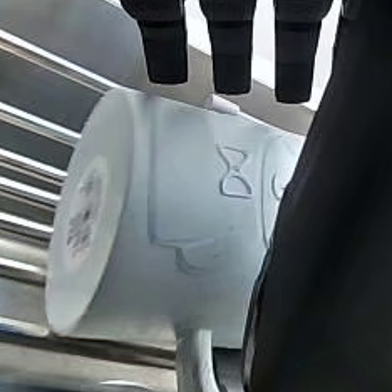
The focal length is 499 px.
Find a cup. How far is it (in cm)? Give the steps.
Location: (153, 240)
Endpoints: (128, 341), (199, 107)
Apparent size = √((199 − 128)² + (341 − 107)²) = 245 px
Real size ≈ 5.2 cm
Distance = focal length × real size / apparent size = 499 × 5.2 / 245 = 10.6 cm
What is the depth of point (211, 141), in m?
0.109
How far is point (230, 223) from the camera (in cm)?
10.3
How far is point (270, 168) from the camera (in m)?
0.111
